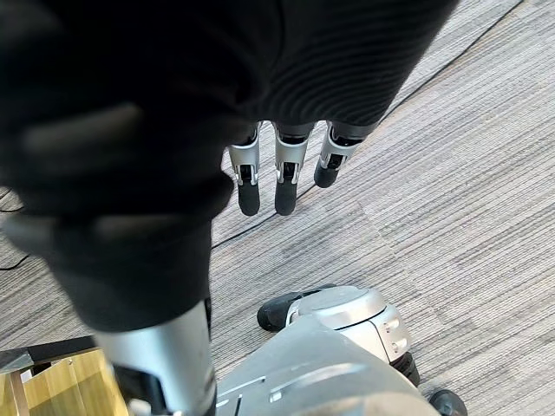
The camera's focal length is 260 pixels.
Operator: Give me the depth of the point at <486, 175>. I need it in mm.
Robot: roughly 509 millimeters
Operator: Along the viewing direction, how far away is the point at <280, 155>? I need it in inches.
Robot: roughly 6.2 inches
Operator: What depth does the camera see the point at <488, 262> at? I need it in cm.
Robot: roughly 47.8 centimeters
